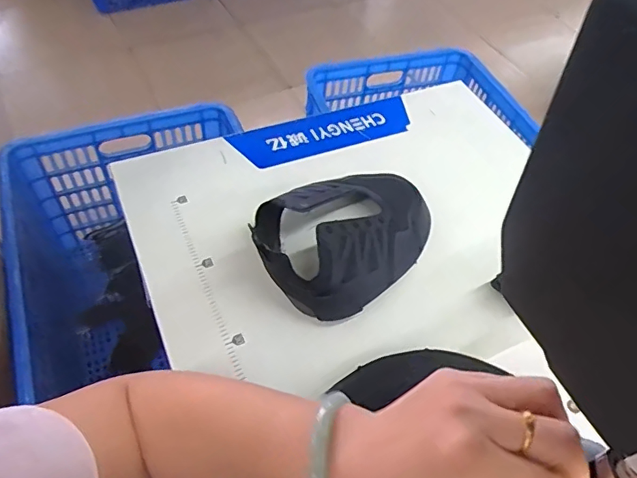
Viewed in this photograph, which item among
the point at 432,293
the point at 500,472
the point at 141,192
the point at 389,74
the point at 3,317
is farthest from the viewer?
the point at 389,74

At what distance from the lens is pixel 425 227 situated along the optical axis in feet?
1.93

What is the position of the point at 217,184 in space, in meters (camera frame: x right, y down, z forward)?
(-0.125, -0.067, 0.627)

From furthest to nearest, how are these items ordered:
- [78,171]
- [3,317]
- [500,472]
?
[78,171], [3,317], [500,472]

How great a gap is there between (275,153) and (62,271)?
544 millimetres

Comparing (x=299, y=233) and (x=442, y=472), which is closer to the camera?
(x=442, y=472)

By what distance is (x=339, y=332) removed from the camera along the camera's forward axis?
507mm

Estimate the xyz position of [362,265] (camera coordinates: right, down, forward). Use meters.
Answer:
(0.044, 0.027, 0.513)

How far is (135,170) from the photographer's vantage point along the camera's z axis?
635 mm

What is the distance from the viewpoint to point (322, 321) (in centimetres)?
51.0

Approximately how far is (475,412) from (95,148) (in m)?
0.90

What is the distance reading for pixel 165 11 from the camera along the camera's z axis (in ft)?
7.24

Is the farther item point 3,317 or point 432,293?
point 3,317

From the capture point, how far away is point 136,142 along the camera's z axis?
96.3 cm

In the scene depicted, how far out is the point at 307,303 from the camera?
1.582ft

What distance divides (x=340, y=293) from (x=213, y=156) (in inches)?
11.15

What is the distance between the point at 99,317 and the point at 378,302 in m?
0.71

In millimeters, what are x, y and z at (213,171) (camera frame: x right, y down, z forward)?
(-133, -86, 640)

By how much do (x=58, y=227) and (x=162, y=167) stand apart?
19.63 inches

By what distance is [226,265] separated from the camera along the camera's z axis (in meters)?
0.56

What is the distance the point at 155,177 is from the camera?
626mm

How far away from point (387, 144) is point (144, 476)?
50.5 centimetres

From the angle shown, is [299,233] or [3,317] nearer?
[299,233]
